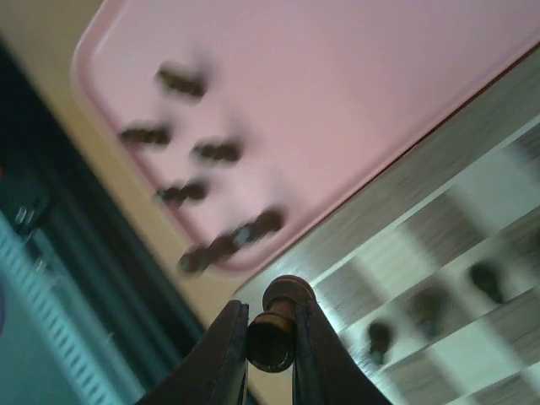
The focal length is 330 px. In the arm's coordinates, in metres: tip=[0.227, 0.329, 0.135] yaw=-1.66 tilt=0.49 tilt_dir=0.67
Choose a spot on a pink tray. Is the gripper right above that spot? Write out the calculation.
Pink tray: pixel (329, 86)
Where the gripper would land: (274, 319)
Offset right in the image ≈ -0.009 m, after correcting for the viewing angle (in raw pixels, the point is right of the landing spot)
Offset up in the image ≈ 0.094 m
Image right, in the arm's axes = (cos(yaw), sin(yaw)) = (cos(-1.66), sin(-1.66)) = (-0.089, -0.996)
Image up, in the arm's axes = (-sin(yaw), cos(yaw)) = (0.996, -0.089)
Move = offset right × image right + offset up × image up = -0.009 × (-0.089, -0.996) + 0.094 × (0.996, -0.089) = (0.094, 0.001) m
Goal = tip + move = (0.227, 0.329) + (0.094, 0.001) = (0.321, 0.330) m
Distance to move = √(0.094² + 0.001²) = 0.094 m
Lined up (within 0.02 m)? 0.094 ≥ 0.02, so no
